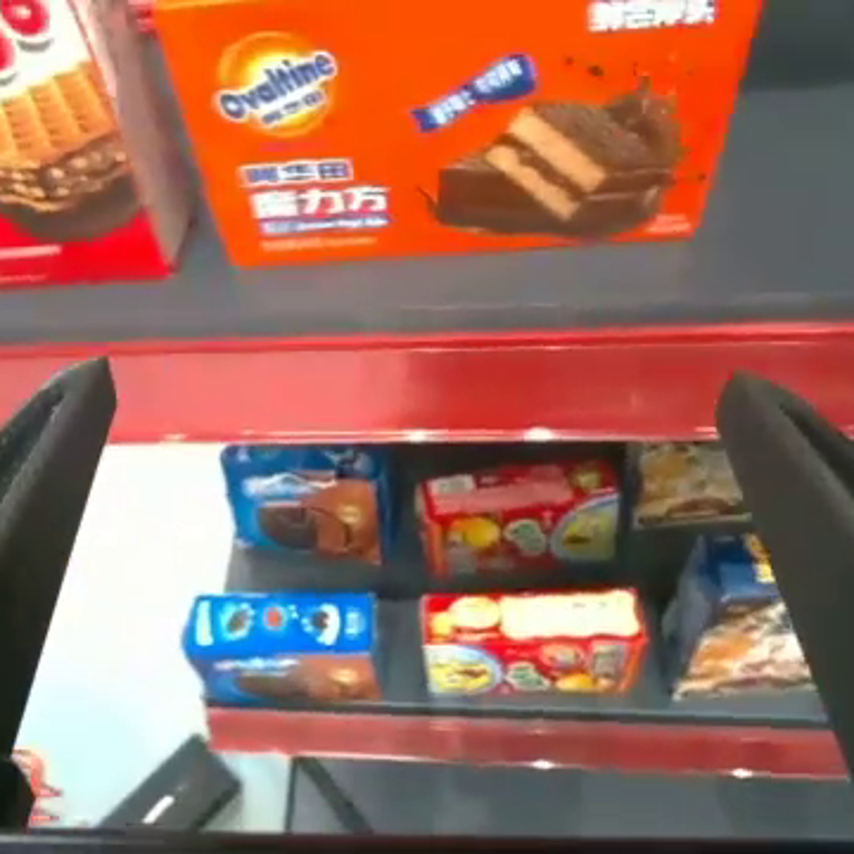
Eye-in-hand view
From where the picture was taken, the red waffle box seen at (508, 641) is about 0.529m away.
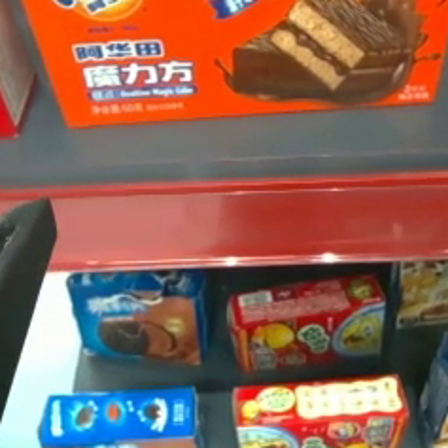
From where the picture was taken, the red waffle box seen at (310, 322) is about 0.579m away.
